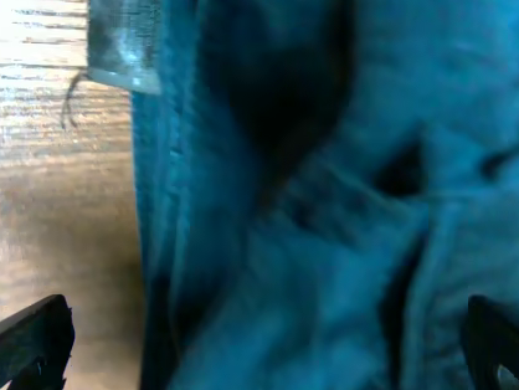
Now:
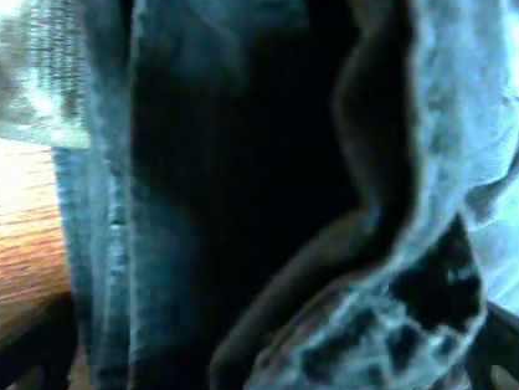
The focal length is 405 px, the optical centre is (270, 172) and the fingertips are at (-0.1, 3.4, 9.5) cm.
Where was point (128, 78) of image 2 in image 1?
[193, 34]
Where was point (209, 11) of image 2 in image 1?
out of view
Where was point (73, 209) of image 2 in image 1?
[143, 145]
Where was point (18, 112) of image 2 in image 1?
[109, 61]
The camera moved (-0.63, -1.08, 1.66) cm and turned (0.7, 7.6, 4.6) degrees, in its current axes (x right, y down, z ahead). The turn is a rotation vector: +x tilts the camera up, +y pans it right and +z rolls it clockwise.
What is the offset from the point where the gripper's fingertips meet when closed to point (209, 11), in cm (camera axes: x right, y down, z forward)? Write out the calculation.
Same point in image 1: out of view, so can't triangulate
Depth by eye ~ 8.5 cm
Right of the camera = (x - centre x) * depth / focal length = (209 - 270) * 8.5 / 405 = -1.3 cm
Down from the camera = (y - centre y) * depth / focal length = (11 - 172) * 8.5 / 405 = -3.4 cm
Offset = (right, down, depth) - fingertips = (-1.3, -3.4, 8.5) - (-0.1, 3.4, 9.5) = (-1.2, -6.8, -1.0) cm
If I closed now, would that point be between the fingertips? no
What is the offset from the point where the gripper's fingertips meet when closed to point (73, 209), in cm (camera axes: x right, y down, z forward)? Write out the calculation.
Same point in image 1: (143, 145)
Lens distortion: small
Corrected for the turn = (143, 145) rotated by (-0.7, -7.6, -4.6) degrees = (80, 162)
Parallax in y = 162 - 209 = -47 px
Pixels from centre = 162 - 172 = -10 px
Depth = (focal length * move down - pixels from centre * move ahead) / parallax = (405 * (-1.08) - (-10) * 1.66) / (-47) = (-437.4 - (-16.6)) / (-47) = -420.8 / (-47) = 9.0 cm
Right of the camera = (x - centre x) * depth / focal length = (73 - 270) * 9.0 / 405 = -4.4 cm
Down from the camera = (y - centre y) * depth / focal length = (209 - 172) * 9.0 / 405 = 0.8 cm
Offset = (right, down, depth) - fingertips = (-4.4, 0.8, 9.0) - (-0.1, 3.4, 9.5) = (-4.3, -2.6, -0.5) cm
If I closed now, would that point be between the fingertips? no
